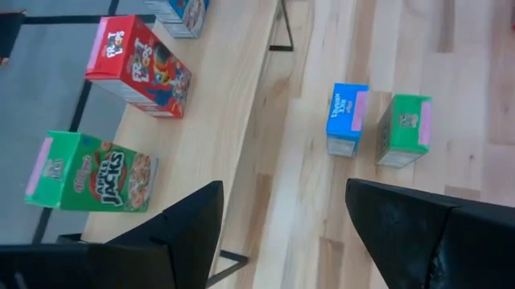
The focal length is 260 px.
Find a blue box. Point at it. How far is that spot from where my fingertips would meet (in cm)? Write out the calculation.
Where the fingertips would meet: pixel (284, 192), depth ≈ 11.0 cm
Blue box: pixel (348, 108), depth ≈ 33.4 cm
Forward = object depth − fingertip depth = 33.4 − 11.0 = 22.4 cm
Right of the fingertips ≈ 10.3 cm
Down from the fingertips ≈ -6.8 cm
Total distance = √(forward² + right² + down²) = √(22.4² + 10.3² + (-6.8)²) = 25.6 cm
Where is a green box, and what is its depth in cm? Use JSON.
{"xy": [405, 123], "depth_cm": 31.1}
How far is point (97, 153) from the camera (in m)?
0.260
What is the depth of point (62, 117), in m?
1.720
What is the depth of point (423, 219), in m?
0.065
